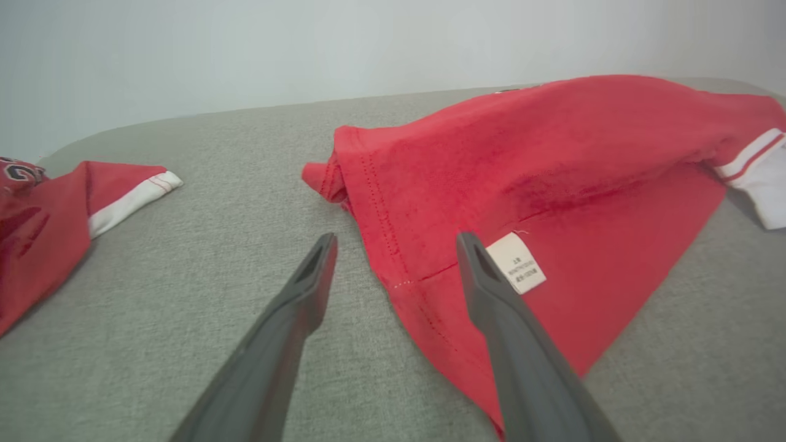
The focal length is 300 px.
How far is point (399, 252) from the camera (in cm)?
16.7
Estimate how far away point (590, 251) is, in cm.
17.7
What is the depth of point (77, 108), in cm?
46.8
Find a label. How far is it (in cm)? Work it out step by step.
Pixel: (516, 261)
Endpoints: (500, 239), (533, 288)
Span in pixels = √((533 − 500)² + (288 − 239)²) = 59 px
Real span ≈ 3.2 cm
Depth = focal length × real span / span in pixels = 300 × 3.2 / 59 = 16.3 cm
